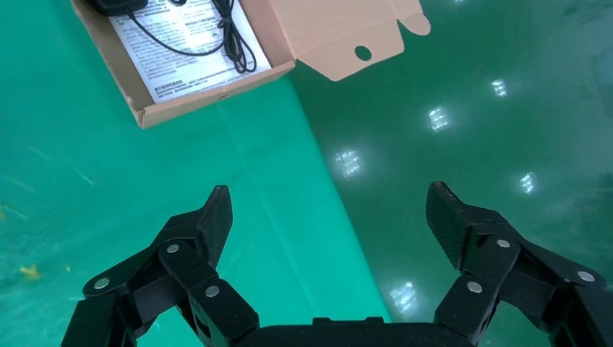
Report the depth value at pixel x=36, y=265. Tell me briefly. -> 27.0 cm, roughly.
Is the gap between the camera and pixel x=408, y=187 smaller than 23 cm? (Y/N) -> N.
I need the depth offset of pixel x=77, y=45 relative to pixel x=15, y=280, please. Tell me briefly. -> About 4.1 cm further away.
How far from the camera would you say pixel x=140, y=240 is? Tell me briefly. -> Roughly 31.1 cm from the viewpoint.
I need to know: is pixel x=115, y=273 nearer the camera than pixel x=306, y=98 is? (Y/N) -> Y.
